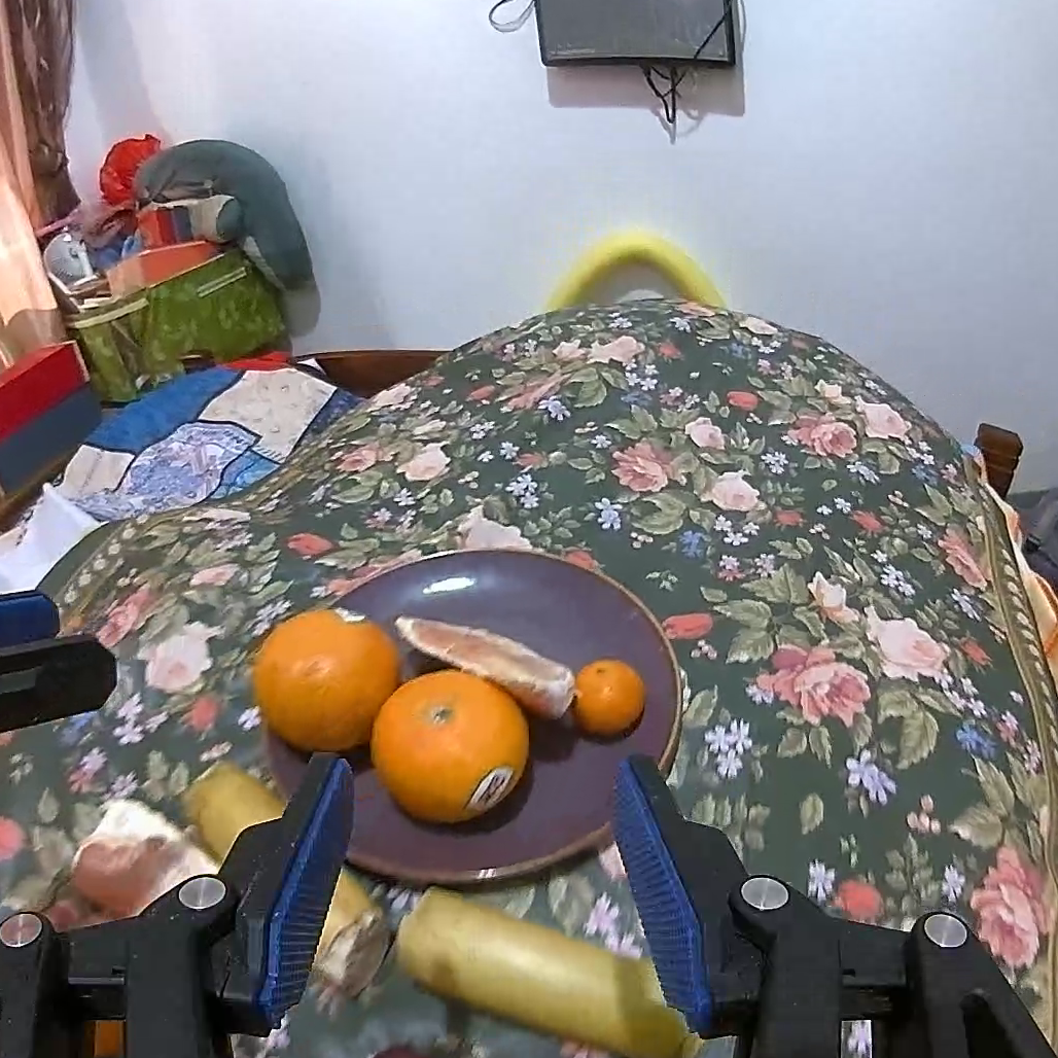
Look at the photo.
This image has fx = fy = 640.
(1) Does the purple plate at 556,606 appear to the left or to the right of the floral cloth at 818,551 in the frame?
Solution: left
(2) Toward the small orange at 447,741: does the floral cloth at 818,551 go closer to the camera or farther from the camera?
Solution: closer
(3) Is the small orange at 447,741 too broad to fit between fingers with a 5 inches opening? True or false?
Solution: false
(4) Considering only the image's vertical axis, to reach the small orange at 447,741, which way does the floral cloth at 818,551 need to move?
Solution: down
